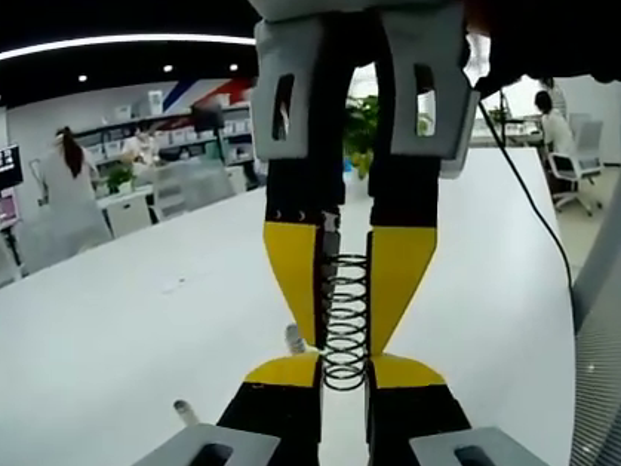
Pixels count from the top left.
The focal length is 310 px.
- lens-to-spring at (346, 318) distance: 11 centimeters
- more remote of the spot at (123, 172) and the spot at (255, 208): The spot at (123, 172)
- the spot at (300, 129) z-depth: 11 centimeters
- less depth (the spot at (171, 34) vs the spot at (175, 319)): The spot at (175, 319)
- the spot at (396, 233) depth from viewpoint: 9 centimeters
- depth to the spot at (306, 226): 11 centimeters
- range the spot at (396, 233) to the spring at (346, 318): 3 centimeters
